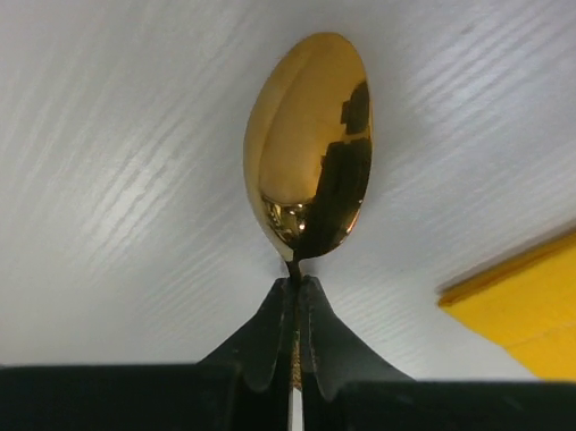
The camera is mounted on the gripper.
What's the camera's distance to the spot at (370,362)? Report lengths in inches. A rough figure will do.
I'd estimate 3 inches.
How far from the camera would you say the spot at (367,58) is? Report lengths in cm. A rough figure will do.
The camera is 10 centimeters from the spot at (367,58).
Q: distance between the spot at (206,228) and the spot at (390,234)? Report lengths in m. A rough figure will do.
I get 0.06 meters.
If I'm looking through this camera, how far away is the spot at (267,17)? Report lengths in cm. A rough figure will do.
It's about 9 centimeters away.
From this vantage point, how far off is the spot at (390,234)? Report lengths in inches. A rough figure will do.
Estimated at 5 inches.
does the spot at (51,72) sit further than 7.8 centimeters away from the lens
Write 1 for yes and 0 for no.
1
